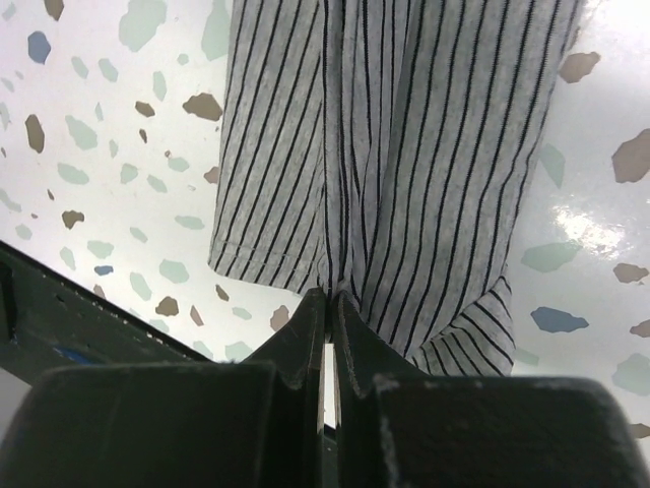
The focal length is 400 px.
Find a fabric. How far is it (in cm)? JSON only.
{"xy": [384, 121], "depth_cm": 13.8}
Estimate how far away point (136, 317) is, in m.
0.247
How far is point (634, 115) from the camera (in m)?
0.119
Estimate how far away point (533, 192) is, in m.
0.138
